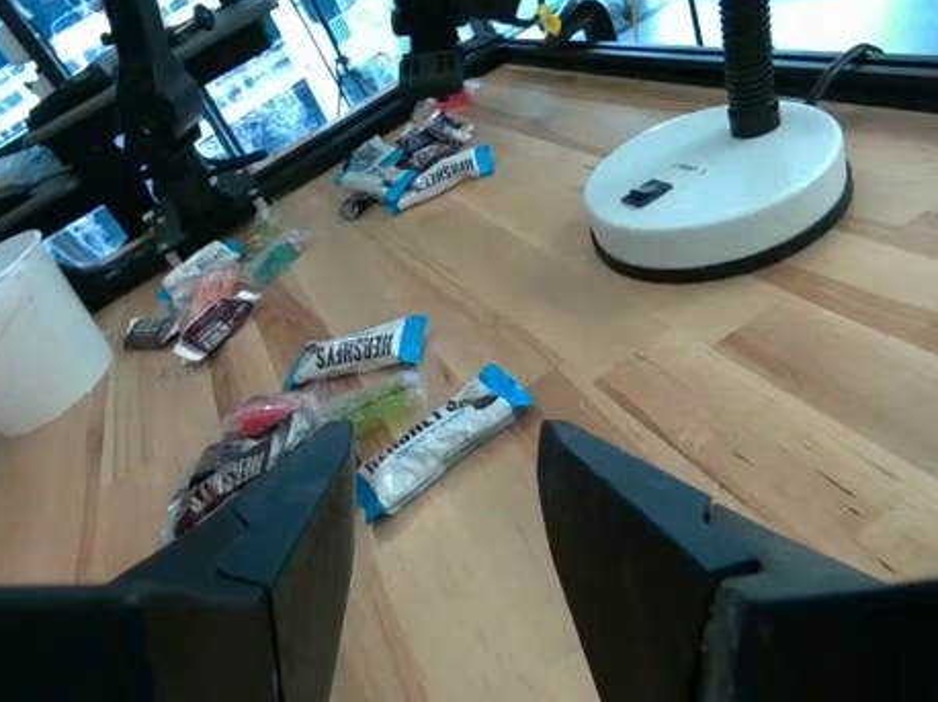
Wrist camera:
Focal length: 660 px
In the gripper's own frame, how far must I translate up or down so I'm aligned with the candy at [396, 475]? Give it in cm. 10.4 down
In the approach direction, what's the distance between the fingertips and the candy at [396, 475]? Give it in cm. 15.5
